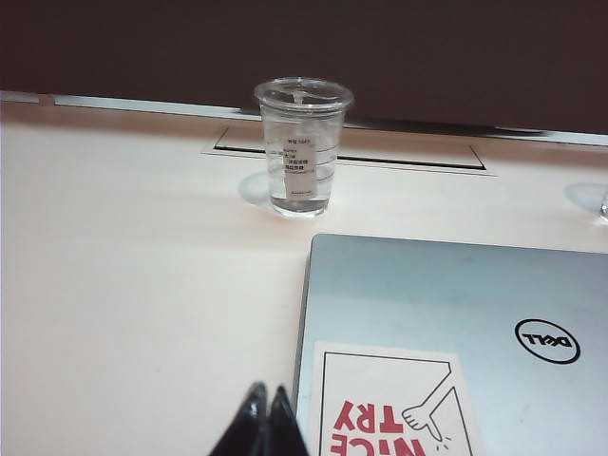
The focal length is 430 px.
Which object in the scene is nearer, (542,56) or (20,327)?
(20,327)

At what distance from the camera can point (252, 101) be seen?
689 millimetres

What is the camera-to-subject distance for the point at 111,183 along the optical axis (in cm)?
49.5

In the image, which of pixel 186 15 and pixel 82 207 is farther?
pixel 186 15

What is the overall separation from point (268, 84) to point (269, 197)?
12.3cm

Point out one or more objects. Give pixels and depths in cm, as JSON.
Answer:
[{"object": "labelled cup", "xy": [302, 146], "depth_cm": 40.5}, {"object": "laptop", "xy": [456, 304], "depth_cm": 31.7}]

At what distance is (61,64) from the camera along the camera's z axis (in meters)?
0.681

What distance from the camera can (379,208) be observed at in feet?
1.572

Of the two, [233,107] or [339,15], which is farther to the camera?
[233,107]

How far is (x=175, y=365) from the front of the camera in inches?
11.07

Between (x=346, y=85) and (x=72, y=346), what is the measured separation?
52.4 centimetres

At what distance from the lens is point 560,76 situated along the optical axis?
2.066 feet

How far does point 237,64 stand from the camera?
0.658 metres

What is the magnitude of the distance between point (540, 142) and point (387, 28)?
31.0 cm

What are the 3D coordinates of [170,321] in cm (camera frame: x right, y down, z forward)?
(-10.3, 6.7, 31.4)

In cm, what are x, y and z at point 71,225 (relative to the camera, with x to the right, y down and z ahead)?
(-23.1, -0.3, 41.7)

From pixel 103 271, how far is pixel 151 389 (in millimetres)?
137

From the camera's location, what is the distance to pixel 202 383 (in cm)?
27.1
